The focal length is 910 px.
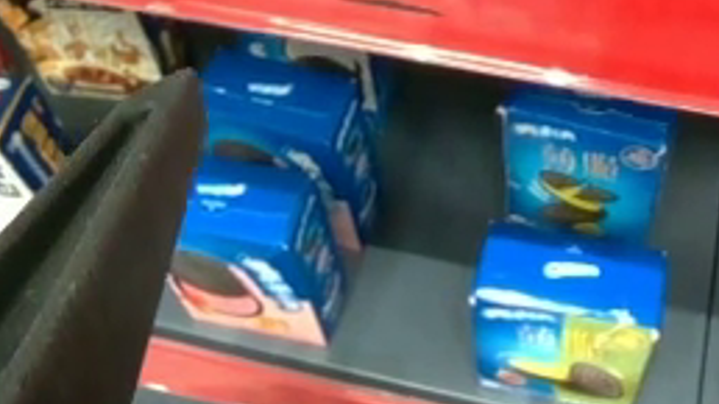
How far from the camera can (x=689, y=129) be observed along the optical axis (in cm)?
64.1

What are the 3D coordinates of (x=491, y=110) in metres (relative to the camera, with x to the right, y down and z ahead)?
(0.102, -0.070, 0.689)

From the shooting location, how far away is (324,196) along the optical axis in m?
0.58

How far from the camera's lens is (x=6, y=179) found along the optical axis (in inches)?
22.28

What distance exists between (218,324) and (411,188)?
0.16 metres

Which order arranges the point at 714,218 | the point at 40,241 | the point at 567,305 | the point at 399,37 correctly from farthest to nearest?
the point at 714,218, the point at 567,305, the point at 399,37, the point at 40,241

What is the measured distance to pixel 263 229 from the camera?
20.02 inches

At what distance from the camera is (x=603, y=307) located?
45.4 cm

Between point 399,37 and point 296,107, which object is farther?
point 296,107

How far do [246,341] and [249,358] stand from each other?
0.43 inches

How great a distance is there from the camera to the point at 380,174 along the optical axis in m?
0.66

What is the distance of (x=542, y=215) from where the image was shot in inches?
23.28

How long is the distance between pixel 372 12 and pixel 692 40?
0.08 m

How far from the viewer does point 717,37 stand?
0.687 feet

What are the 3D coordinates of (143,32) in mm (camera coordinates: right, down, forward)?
(-148, -120, 658)

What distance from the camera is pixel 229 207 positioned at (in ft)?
1.69

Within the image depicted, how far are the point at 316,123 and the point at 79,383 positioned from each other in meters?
0.45

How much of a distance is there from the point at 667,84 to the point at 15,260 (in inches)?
6.82

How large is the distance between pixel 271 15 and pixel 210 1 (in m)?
0.02

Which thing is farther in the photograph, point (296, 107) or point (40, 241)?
point (296, 107)

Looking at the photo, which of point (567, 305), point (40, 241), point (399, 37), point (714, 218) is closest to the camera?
point (40, 241)

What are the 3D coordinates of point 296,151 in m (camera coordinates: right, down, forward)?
(-0.035, -0.030, 0.546)
